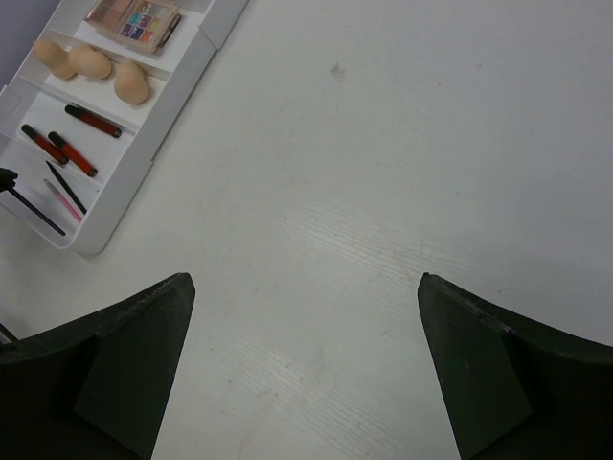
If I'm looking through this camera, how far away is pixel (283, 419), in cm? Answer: 32.9
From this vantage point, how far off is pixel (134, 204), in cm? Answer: 44.2
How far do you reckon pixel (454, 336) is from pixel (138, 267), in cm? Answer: 38.2
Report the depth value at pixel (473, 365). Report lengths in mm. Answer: 98
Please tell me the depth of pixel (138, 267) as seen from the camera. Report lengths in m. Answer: 0.417
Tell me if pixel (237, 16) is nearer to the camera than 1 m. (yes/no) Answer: yes
